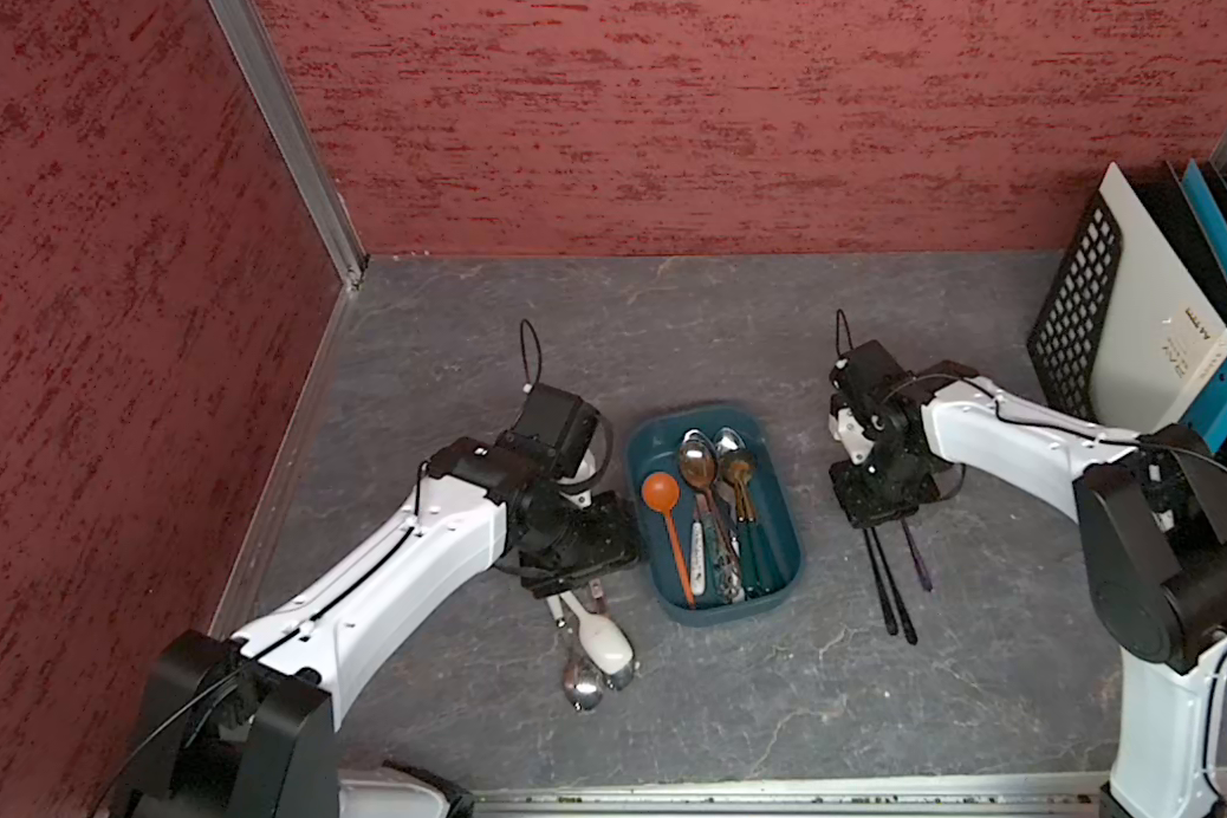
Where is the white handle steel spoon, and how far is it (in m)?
(699, 461), 0.991 m
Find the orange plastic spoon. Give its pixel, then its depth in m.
(662, 493), 0.983 m
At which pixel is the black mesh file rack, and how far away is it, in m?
(1059, 339), 1.043 m
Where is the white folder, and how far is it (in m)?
(1163, 324), 0.829 m
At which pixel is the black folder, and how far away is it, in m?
(1166, 192), 0.889 m
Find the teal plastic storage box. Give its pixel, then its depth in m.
(654, 439), 0.965 m
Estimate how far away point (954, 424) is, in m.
0.68
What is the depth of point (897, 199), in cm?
118.8
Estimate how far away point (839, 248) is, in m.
1.25
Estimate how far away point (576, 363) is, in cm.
111.7
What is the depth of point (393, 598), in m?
0.50
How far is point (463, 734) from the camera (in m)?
0.83
